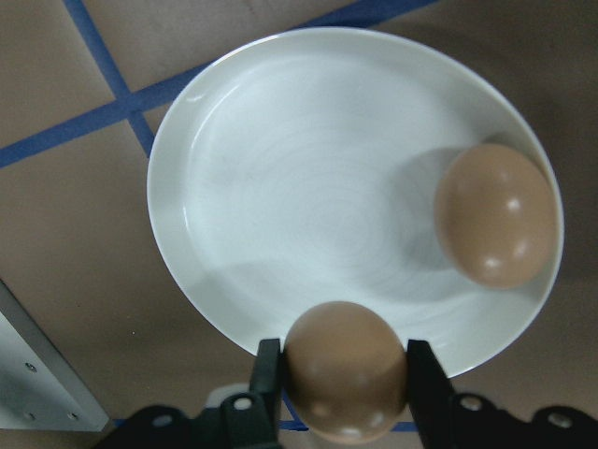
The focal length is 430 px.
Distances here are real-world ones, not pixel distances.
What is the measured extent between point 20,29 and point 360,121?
0.172 m

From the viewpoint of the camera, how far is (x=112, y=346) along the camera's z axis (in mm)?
320

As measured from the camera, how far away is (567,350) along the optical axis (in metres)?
0.219

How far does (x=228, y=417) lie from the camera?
0.104 meters

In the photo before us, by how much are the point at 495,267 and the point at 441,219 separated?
0.026 metres

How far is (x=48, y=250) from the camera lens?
0.936ft

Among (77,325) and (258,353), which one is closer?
(258,353)

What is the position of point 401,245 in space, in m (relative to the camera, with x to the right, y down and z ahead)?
(0.047, 0.010, 0.208)

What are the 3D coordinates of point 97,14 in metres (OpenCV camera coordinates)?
(-0.093, -0.095, 0.196)

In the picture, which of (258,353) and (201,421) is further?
(258,353)

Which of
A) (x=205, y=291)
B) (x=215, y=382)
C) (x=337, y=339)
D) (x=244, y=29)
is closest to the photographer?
(x=337, y=339)

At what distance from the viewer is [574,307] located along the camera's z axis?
0.678 ft

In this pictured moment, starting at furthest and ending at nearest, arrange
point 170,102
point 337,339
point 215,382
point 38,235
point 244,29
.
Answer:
point 215,382, point 38,235, point 170,102, point 244,29, point 337,339

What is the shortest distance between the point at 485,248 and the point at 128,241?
20.0cm

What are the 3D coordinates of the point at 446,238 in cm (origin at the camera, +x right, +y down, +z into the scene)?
(5.4, 0.5, 16.4)

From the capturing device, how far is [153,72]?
7.98 inches

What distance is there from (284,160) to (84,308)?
0.199 m

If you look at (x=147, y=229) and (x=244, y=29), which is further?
(x=147, y=229)

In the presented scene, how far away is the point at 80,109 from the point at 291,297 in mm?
149

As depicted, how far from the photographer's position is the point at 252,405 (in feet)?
0.358

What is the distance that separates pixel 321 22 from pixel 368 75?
0.093 feet

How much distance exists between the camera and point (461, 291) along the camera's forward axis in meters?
0.209

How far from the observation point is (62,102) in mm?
224
